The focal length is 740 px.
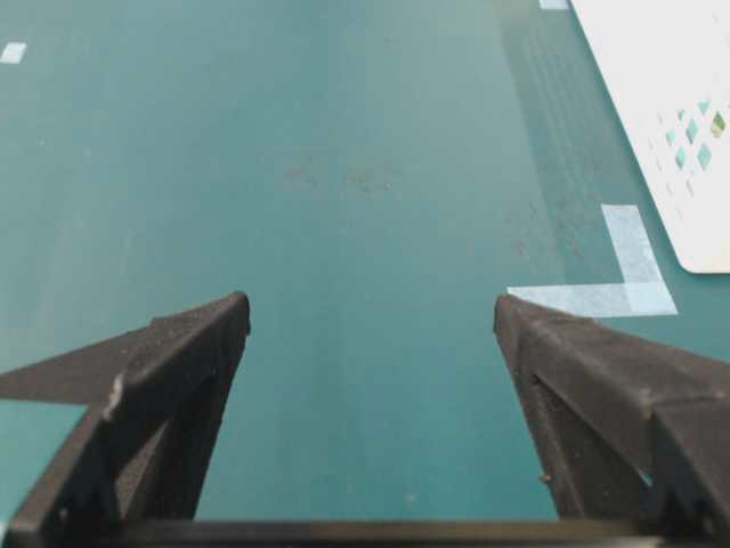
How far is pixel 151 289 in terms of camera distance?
31.3 centimetres

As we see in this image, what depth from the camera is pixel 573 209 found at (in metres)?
0.360

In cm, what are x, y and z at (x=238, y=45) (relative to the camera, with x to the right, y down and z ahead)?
(-6.9, -13.7, 42.5)

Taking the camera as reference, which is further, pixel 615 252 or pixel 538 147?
pixel 538 147

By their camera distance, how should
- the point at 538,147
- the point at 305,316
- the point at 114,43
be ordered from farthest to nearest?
the point at 114,43
the point at 538,147
the point at 305,316

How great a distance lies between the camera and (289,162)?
0.367 m

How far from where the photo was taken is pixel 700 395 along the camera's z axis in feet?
0.300

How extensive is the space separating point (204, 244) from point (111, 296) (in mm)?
46

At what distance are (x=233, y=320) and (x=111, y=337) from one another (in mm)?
172

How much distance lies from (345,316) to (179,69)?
0.188 m

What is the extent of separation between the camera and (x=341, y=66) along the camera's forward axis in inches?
16.47

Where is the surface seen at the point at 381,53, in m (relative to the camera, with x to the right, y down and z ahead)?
(0.013, -0.134, 0.428)

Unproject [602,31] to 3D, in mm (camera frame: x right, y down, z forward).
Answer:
(138, -144, 421)

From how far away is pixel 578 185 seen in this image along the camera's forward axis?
371 millimetres

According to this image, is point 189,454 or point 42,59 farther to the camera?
point 42,59

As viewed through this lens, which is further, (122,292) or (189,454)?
(122,292)

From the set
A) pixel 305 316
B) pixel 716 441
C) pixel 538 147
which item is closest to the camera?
pixel 716 441

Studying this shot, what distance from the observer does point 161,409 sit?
0.105 m

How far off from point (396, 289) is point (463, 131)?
11.3 centimetres

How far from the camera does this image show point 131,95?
0.391 meters

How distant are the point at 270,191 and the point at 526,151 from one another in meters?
0.134

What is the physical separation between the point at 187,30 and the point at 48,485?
0.397 metres

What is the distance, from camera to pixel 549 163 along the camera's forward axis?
14.92 inches
